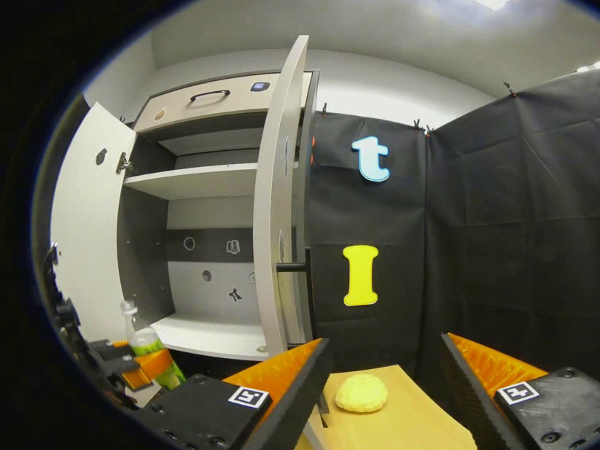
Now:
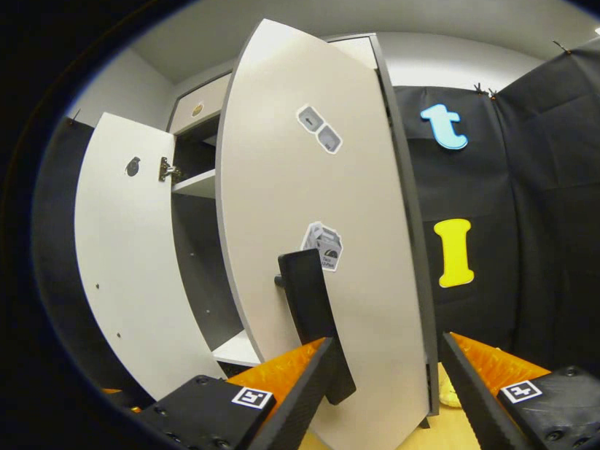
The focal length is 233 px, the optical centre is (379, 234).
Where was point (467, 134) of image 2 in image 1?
[391, 168]
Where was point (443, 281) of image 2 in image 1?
[347, 300]
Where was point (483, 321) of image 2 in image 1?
[386, 342]
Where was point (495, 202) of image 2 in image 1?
[406, 233]
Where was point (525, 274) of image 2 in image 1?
[428, 302]
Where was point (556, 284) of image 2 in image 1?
[457, 313]
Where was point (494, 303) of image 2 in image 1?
[397, 326]
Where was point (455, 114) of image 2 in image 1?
[384, 148]
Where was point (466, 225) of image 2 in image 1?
[374, 251]
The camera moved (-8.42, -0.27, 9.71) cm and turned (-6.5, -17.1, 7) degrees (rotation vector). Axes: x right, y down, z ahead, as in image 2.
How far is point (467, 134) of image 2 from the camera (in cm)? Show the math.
Same point in image 1: (391, 168)
Lens distortion: too large to triangulate
Estimated depth ≈ 105.5 cm
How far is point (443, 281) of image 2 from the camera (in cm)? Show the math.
Same point in image 1: (347, 300)
Lens distortion: too large to triangulate
Estimated depth ≈ 103.3 cm
